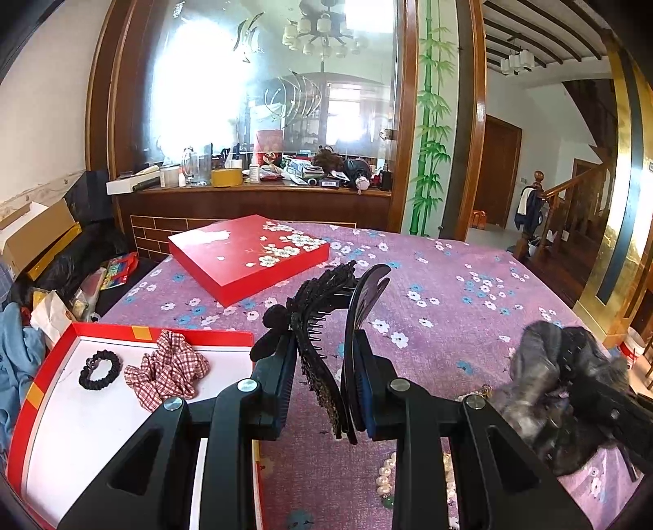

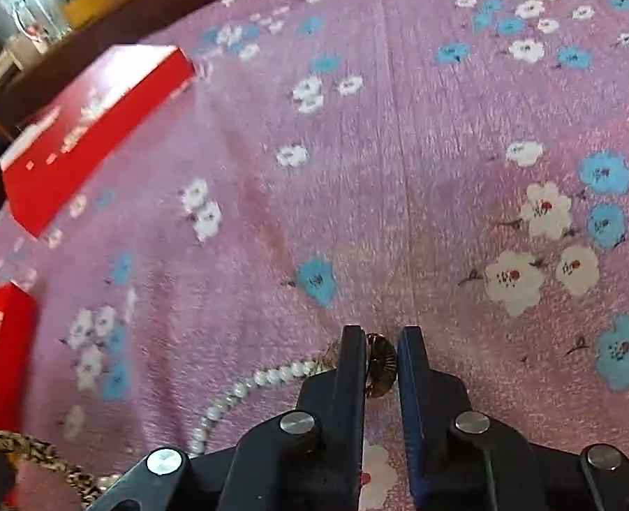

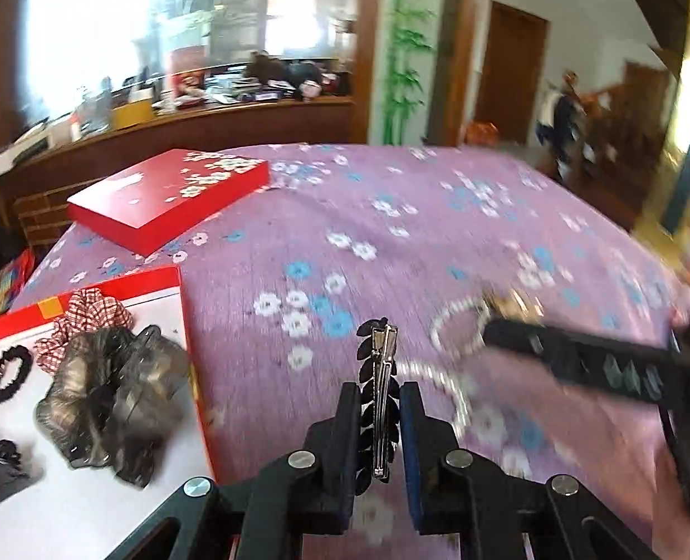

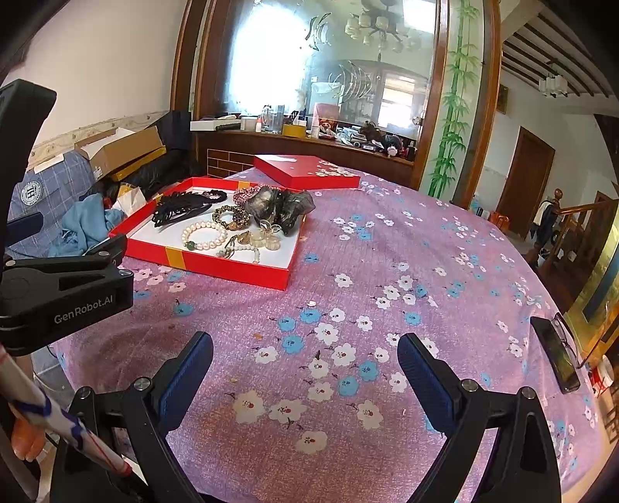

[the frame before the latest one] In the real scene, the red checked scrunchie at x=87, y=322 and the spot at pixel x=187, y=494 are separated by 19.6 centimetres, point to point.
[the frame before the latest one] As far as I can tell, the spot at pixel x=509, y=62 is 354.9 centimetres from the camera.
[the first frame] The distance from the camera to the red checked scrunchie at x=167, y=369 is 17.6 centimetres.
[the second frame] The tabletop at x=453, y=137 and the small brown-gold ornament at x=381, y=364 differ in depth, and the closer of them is the small brown-gold ornament.
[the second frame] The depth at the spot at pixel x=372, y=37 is 29.8 centimetres.
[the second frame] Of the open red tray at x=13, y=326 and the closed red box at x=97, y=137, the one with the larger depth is the closed red box.
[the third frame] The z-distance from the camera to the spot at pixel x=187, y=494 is 6.2 centimetres.
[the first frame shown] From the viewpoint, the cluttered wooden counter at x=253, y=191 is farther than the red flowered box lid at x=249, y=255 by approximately 33.2 centimetres.
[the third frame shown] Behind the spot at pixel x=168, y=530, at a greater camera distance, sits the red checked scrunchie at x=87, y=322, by 13.9 centimetres.
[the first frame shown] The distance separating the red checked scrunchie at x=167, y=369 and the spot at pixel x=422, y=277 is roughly 43.5 centimetres.
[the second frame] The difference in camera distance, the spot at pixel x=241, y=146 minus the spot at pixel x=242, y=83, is -5.9 centimetres.
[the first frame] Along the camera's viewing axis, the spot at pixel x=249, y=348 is 25.4 centimetres out.
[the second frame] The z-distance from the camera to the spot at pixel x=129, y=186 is 32.2 centimetres.
